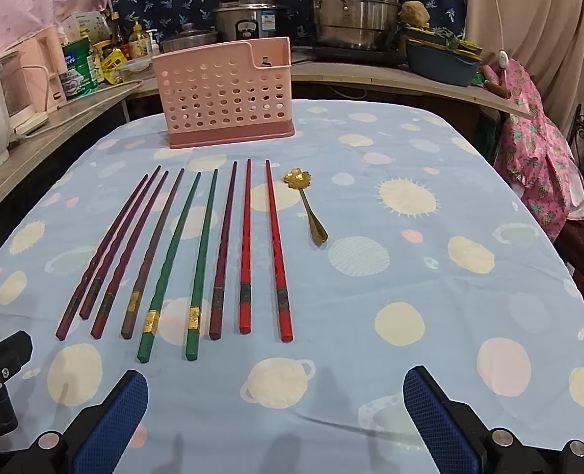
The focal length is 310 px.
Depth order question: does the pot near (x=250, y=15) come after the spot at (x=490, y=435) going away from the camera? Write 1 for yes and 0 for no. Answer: 1
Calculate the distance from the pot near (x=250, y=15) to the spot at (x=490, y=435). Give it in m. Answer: About 1.085 m.
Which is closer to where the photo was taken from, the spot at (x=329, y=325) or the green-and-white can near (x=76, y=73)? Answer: The spot at (x=329, y=325) is closest.
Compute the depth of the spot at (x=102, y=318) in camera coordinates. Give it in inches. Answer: Depth: 7.9 in.
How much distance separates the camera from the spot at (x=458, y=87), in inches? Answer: Estimated at 29.2 in.
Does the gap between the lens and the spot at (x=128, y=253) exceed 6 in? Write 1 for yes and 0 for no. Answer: 1
